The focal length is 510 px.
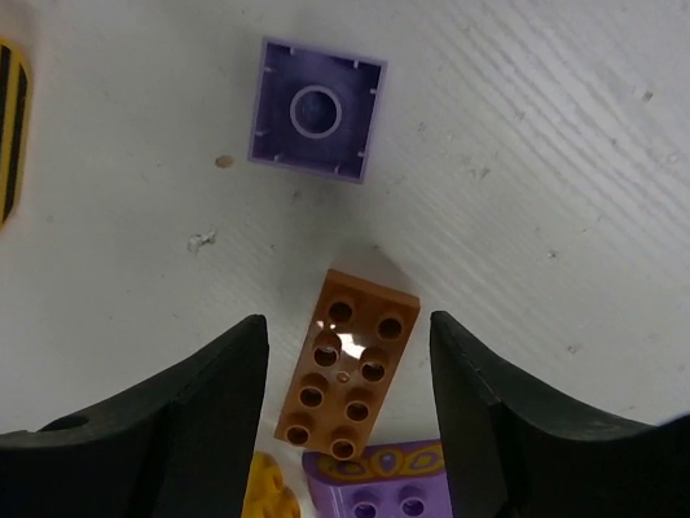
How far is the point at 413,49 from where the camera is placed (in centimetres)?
14.4

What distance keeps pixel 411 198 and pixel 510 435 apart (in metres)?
0.100

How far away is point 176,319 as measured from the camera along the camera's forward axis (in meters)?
0.177

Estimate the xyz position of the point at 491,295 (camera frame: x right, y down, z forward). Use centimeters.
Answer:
(4.8, 1.2, 16.6)

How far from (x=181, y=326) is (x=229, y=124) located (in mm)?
71

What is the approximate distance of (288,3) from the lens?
142 mm

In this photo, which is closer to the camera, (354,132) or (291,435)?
(354,132)

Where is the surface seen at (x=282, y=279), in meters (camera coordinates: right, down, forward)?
(-0.020, 0.007, 0.169)

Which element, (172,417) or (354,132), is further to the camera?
(354,132)

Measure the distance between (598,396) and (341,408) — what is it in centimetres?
9.0

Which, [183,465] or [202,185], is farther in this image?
[202,185]

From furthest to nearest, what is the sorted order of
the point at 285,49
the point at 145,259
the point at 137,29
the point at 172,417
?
the point at 145,259 → the point at 137,29 → the point at 285,49 → the point at 172,417

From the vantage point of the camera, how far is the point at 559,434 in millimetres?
59

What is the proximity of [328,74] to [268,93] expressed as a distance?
0.052 ft

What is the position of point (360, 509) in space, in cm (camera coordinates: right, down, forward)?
(0.5, 8.5, 17.4)

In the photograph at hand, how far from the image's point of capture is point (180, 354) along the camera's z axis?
0.594ft

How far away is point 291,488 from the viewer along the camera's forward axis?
0.642 ft

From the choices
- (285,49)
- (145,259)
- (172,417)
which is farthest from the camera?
(145,259)

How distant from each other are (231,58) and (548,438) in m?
0.133

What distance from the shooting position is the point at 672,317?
16.3 cm

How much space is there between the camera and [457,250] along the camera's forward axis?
0.162 meters

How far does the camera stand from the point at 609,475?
0.147 feet

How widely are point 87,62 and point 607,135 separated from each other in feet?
0.508
